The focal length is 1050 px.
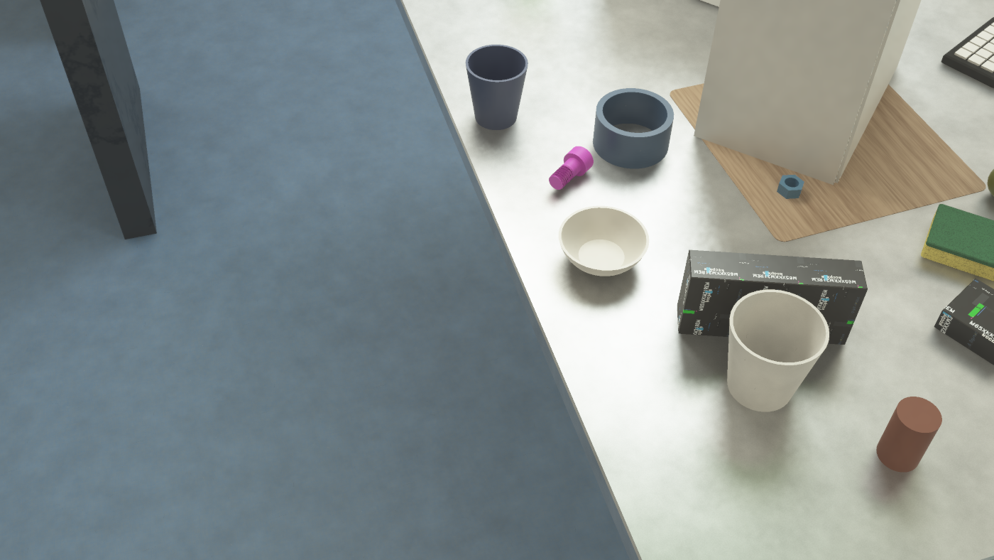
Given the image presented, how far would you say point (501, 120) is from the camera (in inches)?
49.74

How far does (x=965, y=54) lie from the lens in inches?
53.81

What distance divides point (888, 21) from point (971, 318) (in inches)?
12.15

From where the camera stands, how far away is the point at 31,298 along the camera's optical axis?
206.1cm

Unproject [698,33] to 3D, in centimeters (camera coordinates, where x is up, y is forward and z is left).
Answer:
(33.5, 142.0, -27.4)

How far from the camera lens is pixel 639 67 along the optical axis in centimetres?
136.7

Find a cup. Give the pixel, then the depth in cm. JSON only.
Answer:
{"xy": [774, 338], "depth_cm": 101.7}

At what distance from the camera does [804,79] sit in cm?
114.4

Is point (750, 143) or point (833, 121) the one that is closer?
point (833, 121)

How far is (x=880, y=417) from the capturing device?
0.998 meters

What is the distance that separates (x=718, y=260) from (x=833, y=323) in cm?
13.3

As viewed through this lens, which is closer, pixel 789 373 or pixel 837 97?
pixel 789 373

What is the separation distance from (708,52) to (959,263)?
44.5 cm

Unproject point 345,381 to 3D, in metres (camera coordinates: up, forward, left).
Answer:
(-0.188, 1.934, 0.280)

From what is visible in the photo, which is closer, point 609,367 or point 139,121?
point 609,367

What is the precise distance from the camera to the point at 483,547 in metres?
1.712

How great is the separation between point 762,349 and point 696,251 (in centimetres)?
11.6

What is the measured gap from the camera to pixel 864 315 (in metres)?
1.084

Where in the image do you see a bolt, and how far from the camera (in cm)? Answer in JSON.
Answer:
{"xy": [571, 167], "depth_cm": 119.7}
